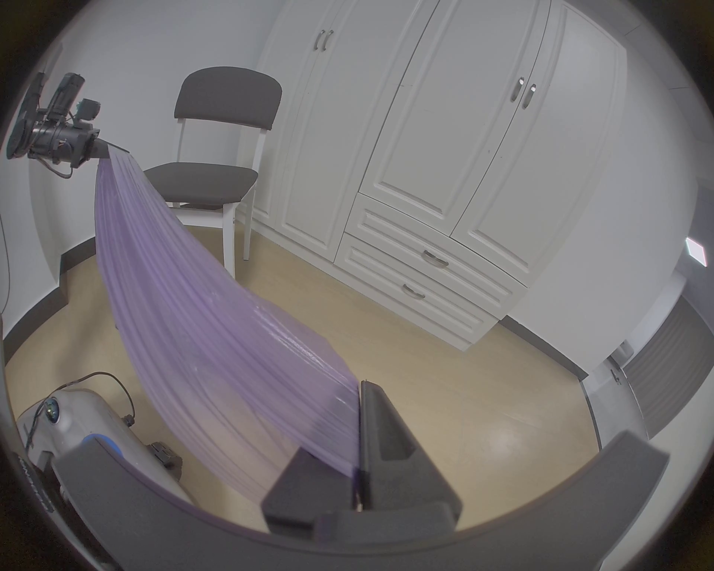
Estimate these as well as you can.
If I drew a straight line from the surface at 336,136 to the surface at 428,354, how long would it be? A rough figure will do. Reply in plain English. distance from the surface at 336,136 to the surface at 428,354 is roughly 100 centimetres
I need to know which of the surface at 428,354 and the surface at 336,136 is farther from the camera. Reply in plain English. When the surface at 428,354 and the surface at 336,136 are compared by camera distance, the farther is the surface at 428,354.
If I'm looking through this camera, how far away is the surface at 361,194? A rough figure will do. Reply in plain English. The z-distance from the camera to the surface at 361,194 is 73 centimetres.
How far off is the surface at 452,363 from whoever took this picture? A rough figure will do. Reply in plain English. In this image, the depth of the surface at 452,363 is roughly 80 centimetres.
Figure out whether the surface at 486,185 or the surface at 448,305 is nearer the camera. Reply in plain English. From the camera's viewpoint, the closer of the surface at 448,305 and the surface at 486,185 is the surface at 486,185.
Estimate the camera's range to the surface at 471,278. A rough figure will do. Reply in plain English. Relative to the camera, the surface at 471,278 sits at a depth of 70 centimetres.
